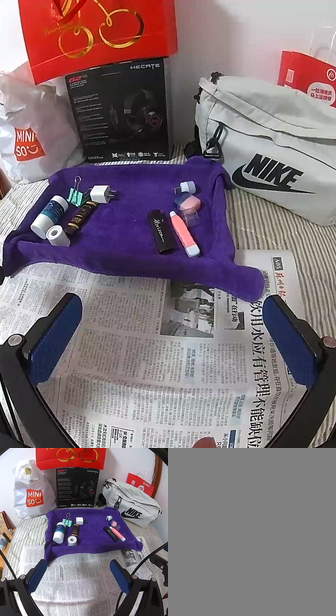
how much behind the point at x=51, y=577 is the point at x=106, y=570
Approx. 0.033 meters.
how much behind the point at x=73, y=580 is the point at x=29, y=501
Approx. 0.082 meters.
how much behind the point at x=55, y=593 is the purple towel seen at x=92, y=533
Approx. 0.161 meters.
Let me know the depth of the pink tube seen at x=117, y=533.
Approx. 0.314 meters.
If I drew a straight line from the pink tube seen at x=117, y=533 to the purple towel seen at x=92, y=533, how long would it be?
Approx. 0.105 meters.
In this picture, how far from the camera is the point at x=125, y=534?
Approx. 0.323 meters.
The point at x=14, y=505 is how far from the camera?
Approx. 0.282 meters.
